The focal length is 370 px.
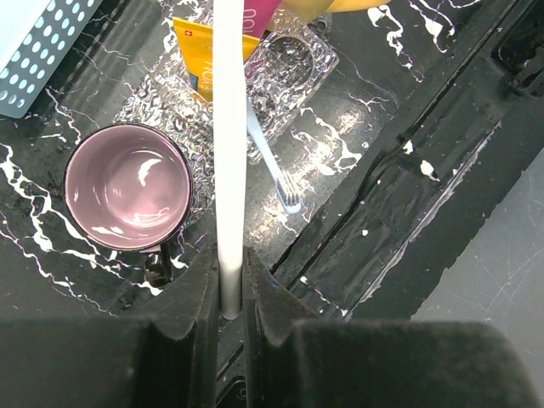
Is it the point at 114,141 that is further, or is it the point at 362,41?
the point at 362,41

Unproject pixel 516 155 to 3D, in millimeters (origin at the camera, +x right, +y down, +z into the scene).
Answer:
(252, -50, 405)

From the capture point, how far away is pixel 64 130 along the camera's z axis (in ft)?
1.038

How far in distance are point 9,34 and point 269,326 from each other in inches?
14.51

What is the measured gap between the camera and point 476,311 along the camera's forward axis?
0.406 metres

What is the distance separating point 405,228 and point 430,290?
7.0 cm

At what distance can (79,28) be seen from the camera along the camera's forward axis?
303mm

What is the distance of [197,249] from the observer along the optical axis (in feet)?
1.135

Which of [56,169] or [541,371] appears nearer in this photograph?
[56,169]

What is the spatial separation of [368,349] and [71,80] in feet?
1.191

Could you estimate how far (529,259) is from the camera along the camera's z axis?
0.414 m

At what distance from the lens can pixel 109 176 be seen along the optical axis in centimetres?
30.5

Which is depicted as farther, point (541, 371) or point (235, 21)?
point (541, 371)

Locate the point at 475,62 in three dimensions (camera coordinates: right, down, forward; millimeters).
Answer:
(206, -144, 393)

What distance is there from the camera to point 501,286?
410 mm

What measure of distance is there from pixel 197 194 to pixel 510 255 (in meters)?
0.334

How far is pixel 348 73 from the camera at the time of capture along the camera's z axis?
366 mm

